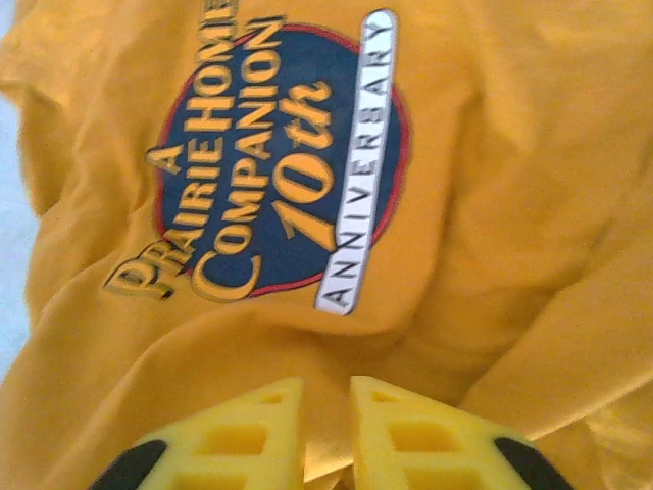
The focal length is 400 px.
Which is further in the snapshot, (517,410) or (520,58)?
(520,58)

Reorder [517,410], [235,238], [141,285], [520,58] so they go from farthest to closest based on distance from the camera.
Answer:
[235,238]
[141,285]
[520,58]
[517,410]

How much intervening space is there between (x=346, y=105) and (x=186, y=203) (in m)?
0.115

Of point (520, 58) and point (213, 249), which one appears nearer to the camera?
point (520, 58)

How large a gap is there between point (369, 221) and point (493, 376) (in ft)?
0.302

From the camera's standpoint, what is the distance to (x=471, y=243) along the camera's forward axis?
7.39 inches

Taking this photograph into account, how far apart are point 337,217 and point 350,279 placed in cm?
3.5

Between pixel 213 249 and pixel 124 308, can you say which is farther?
pixel 213 249

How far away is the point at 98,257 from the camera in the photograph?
0.808ft

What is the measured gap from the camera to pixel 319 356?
0.179 m

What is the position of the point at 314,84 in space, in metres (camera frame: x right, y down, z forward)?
(-0.004, -0.091, 0.224)

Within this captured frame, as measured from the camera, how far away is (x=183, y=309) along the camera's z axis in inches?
8.01

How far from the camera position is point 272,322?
7.09 inches

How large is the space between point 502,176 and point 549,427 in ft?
0.347

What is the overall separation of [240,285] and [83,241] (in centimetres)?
11.0

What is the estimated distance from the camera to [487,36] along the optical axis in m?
0.189

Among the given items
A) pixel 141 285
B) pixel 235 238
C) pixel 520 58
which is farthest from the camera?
pixel 235 238

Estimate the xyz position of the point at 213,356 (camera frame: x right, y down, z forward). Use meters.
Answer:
(-0.046, 0.047, 0.172)

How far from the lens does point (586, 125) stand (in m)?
0.176

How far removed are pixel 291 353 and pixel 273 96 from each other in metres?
0.146

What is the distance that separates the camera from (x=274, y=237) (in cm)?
22.8

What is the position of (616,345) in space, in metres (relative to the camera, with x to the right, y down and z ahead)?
(0.109, 0.037, 0.147)

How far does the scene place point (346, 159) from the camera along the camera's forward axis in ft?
0.713
